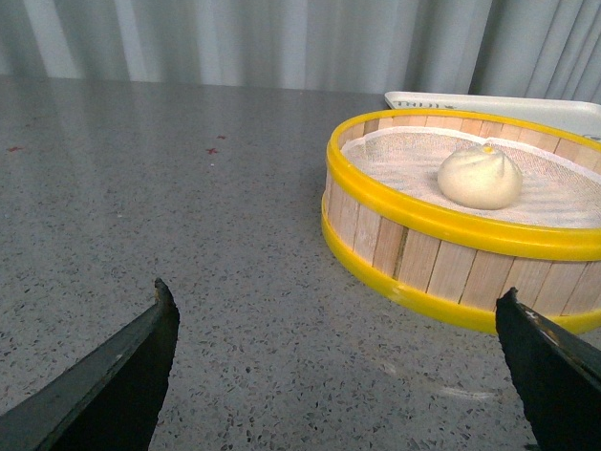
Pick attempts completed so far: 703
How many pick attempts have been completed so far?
So far, 703 pick attempts have been completed.

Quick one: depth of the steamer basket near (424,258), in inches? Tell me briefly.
Looks like 8.1 inches.

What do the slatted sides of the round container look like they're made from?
They look like strips of bamboo or light wood.

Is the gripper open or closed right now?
It's open

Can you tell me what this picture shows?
A robot gripper's two dark fingers reach over a speckled grey surface toward a round, yellow-rimmed steamer basket holding a pale bun, with a white tray-like object behind it.

